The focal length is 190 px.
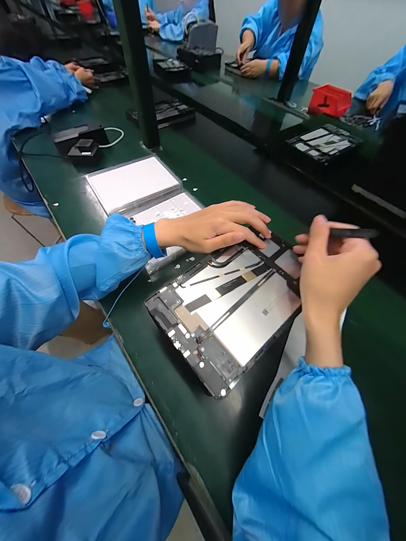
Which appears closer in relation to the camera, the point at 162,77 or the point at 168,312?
the point at 168,312

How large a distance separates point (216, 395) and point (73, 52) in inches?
76.34

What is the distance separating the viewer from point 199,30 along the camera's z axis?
1.116 metres

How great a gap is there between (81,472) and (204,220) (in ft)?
1.165

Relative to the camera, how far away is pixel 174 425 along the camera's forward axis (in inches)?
10.85

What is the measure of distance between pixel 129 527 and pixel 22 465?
131 millimetres

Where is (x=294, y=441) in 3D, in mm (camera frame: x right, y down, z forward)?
(91, 171, 189)

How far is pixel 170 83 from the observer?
1.043m

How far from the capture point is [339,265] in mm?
215

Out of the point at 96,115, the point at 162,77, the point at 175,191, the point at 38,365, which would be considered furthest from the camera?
the point at 162,77

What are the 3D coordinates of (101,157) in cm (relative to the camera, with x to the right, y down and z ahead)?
(-31.5, -34.9, 58.5)

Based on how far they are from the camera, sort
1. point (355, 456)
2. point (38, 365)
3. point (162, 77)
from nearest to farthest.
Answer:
1. point (355, 456)
2. point (38, 365)
3. point (162, 77)

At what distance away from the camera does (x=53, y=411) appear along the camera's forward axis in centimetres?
26.2

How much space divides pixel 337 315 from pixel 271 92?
4.387ft

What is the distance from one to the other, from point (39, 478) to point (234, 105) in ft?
4.956

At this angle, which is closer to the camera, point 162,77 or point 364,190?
point 364,190

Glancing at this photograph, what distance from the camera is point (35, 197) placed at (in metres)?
0.871

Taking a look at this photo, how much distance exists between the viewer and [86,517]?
7.51 inches

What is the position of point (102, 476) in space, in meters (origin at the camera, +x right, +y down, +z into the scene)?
(-0.124, 0.254, 0.234)

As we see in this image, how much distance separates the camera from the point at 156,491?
26.6 cm

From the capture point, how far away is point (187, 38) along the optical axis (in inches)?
45.47

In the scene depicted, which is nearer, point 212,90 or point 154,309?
point 154,309

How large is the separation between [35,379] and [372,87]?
151.1 centimetres
